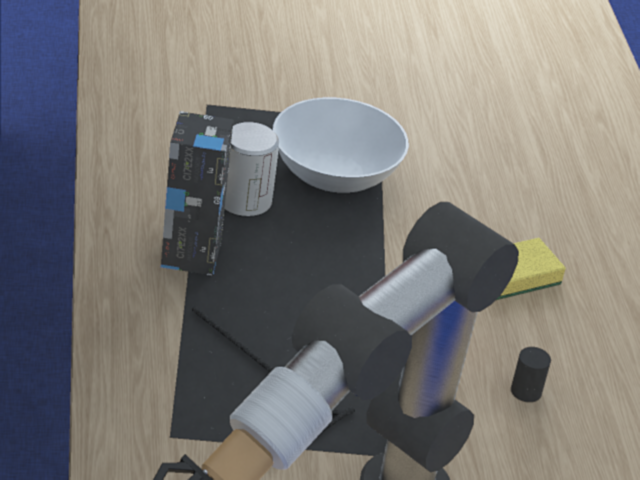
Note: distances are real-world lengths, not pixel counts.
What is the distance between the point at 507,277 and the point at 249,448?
0.324 m

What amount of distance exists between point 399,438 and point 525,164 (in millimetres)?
767

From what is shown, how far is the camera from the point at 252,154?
7.245 feet

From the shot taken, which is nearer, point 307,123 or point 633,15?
point 307,123

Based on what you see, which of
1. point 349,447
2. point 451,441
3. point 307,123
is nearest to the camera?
point 451,441

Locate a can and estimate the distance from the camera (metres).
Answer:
[251,169], 2.222 metres

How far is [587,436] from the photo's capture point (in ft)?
6.626

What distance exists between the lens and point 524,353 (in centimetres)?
203.8

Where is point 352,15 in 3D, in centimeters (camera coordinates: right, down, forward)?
(5.3, -36.5, 272.6)

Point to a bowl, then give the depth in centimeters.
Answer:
[340,143], 241.9 centimeters

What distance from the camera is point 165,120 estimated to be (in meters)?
2.432

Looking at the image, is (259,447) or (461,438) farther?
(461,438)

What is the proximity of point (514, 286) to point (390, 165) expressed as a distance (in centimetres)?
28.0

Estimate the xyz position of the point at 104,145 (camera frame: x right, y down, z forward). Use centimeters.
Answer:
(-30.4, -13.3, 236.7)

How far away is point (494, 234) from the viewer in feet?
5.448

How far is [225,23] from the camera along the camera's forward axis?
8.729 feet

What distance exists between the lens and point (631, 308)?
2.220m

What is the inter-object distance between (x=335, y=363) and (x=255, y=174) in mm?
677

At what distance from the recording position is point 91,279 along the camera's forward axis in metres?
2.138
